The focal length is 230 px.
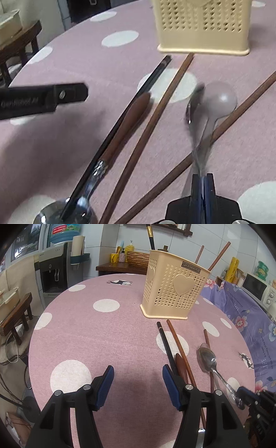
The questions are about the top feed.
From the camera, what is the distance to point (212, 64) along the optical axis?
0.279 metres

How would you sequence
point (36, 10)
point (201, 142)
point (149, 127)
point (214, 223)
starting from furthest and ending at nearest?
point (36, 10) > point (149, 127) > point (201, 142) > point (214, 223)

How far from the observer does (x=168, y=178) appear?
0.169 metres

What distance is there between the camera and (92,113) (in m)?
0.254

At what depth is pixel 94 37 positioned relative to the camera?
443 millimetres

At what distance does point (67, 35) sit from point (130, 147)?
1.283ft

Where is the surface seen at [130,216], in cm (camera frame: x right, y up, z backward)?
(-0.8, -7.3, -15.2)

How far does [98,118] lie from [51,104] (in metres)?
0.089

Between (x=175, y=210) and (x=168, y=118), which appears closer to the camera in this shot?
(x=175, y=210)

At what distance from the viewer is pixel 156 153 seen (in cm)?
19.2

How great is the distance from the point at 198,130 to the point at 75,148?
0.119m

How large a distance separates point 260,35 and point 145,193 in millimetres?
319

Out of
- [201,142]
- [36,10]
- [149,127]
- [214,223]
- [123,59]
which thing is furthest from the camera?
[36,10]

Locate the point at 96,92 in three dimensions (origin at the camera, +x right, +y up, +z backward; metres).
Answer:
(-0.053, 0.024, -0.282)

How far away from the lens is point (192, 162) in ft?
0.578

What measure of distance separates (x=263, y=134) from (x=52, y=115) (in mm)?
233

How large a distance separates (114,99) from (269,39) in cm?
26.3

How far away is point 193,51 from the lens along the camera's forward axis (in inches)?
12.14

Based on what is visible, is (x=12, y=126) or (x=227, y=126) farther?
(x=12, y=126)

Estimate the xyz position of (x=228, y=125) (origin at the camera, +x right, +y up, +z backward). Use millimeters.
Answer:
(81, -12, -195)

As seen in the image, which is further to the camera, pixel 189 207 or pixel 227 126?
pixel 227 126

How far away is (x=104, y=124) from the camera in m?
0.235

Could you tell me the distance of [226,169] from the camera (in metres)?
0.162
